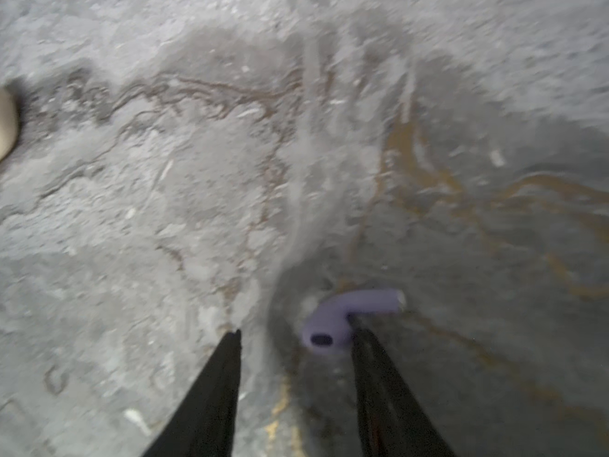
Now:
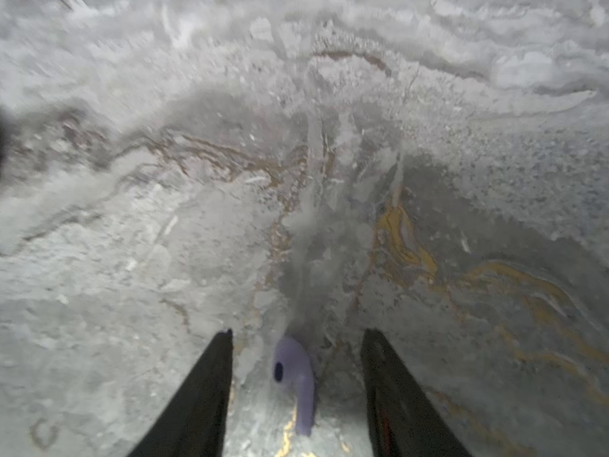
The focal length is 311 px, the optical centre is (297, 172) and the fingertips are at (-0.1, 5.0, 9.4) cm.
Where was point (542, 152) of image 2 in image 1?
[604, 29]
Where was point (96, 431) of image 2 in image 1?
[100, 379]
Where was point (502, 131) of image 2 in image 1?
[544, 12]
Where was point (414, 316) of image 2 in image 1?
[432, 248]
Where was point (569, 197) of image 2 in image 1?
out of view
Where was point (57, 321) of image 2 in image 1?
[67, 272]
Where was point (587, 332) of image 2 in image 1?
out of view
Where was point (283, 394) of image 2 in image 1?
[280, 342]
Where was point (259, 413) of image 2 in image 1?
[255, 362]
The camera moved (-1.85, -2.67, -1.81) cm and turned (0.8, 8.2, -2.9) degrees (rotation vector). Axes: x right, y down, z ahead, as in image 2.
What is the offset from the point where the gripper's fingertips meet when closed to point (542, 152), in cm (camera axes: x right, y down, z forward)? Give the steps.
Match in image 1: (604, 29)
Lens distortion: small
Without the rotation = (604, 29) rotated by (-0.8, -8.2, 2.9) degrees = (531, 63)
Parallax in y = 63 - 152 = -89 px
Pixels from centre = 63 - 172 = -109 px
Depth = (focal length × move down - pixels from centre × move ahead) / parallax = (311 × (-2.67) - (-109) × (-1.81)) / (-89) = (-830.37 - 197.29) / (-89) = -1027.66 / (-89) = 11.5 cm
Right of the camera = (x - centre x) × depth / focal length = (542 - 297) × 11.5 / 311 = 9.1 cm
Down from the camera = (y - centre y) × depth / focal length = (152 - 172) × 11.5 / 311 = -0.7 cm
From the fingertips = (right, down, depth) - fingertips = (9.1, -0.7, 11.5) - (-0.1, 5.0, 9.4) = (9.2, -5.7, 2.1) cm
Would closing now pinch that exact spot? no
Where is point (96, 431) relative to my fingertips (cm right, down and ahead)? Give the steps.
Match in image 1: (100, 379)
Lens distortion: small
Without the rotation = (100, 379) rotated by (-0.8, -8.2, 2.9) degrees = (16, 397)
Parallax in x = 16 - 96 = -80 px
Pixels from centre = 16 - 297 = -281 px
Depth = (focal length × move right - pixels from centre × move ahead) / parallax = (311 × (-1.85) - (-281) × (-1.81)) / (-80) = (-575.35 - 508.61) / (-80) = -1083.96 / (-80) = 13.5 cm
Right of the camera ≈ -8.7 cm
Down from the camera ≈ 10.6 cm
From the fingertips = (right, down, depth) - fingertips = (-8.7, 10.6, 13.5) - (-0.1, 5.0, 9.4) = (-8.6, 5.6, 4.1) cm
Would closing now pinch that exact spot? no
